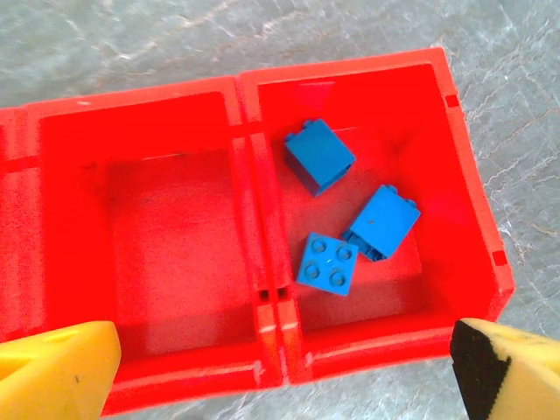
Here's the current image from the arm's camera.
Input: i need the depth for the tray at (167, 227)
In m, please. Number only.
Output: 0.253
Input: Give me the side offset to the tray at (167, 227), measured from the fingertips. In m, please. Number only. Use signs: + is right.
Output: -0.083
